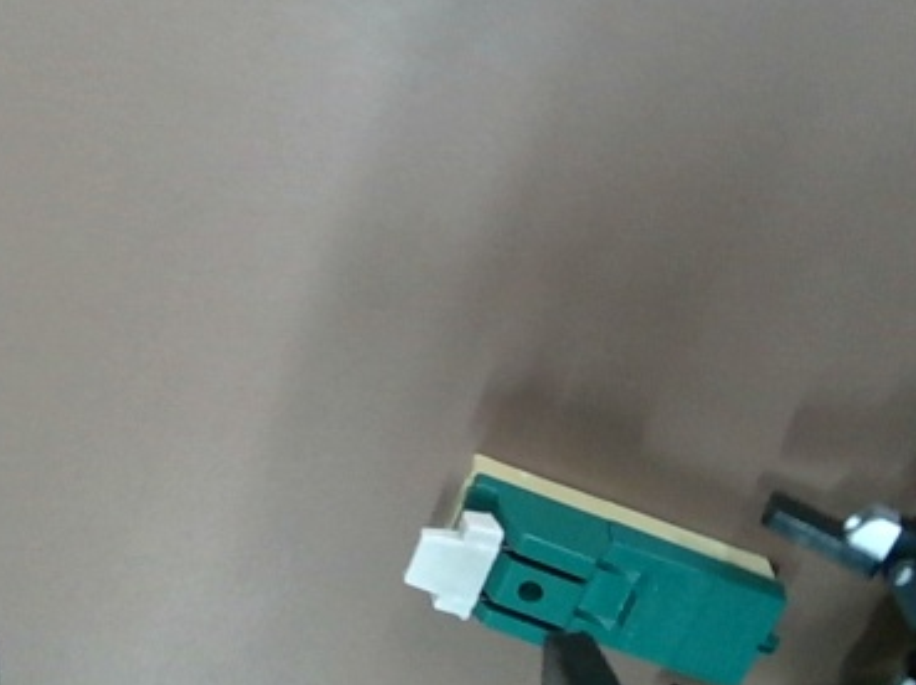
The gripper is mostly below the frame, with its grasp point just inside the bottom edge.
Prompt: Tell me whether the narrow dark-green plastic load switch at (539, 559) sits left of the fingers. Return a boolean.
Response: False

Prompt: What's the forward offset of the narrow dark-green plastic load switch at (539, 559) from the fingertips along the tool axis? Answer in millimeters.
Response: The narrow dark-green plastic load switch at (539, 559) is 160 millimeters ahead.

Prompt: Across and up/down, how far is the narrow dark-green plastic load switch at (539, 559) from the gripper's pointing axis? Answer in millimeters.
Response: In the gripper's own frame, pointing the fingers straight at the narrow dark-green plastic load switch at (539, 559) calls for a shift of 85 millimeters to the right and 43 millimeters down.

